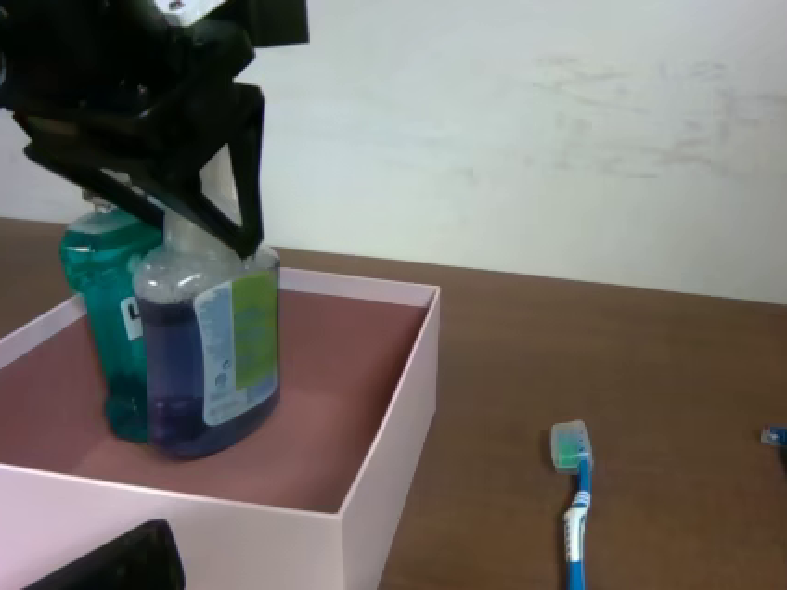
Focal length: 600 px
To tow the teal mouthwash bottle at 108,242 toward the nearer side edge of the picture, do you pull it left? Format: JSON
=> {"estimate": "yes"}
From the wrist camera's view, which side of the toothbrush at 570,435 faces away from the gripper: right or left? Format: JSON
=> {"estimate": "right"}
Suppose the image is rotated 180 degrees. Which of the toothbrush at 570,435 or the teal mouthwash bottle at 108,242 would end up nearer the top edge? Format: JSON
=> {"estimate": "the toothbrush"}
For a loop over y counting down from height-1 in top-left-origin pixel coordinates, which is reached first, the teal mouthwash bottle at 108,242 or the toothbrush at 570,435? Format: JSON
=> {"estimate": "the toothbrush"}
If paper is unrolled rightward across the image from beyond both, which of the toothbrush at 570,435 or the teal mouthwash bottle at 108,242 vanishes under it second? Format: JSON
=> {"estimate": "the toothbrush"}
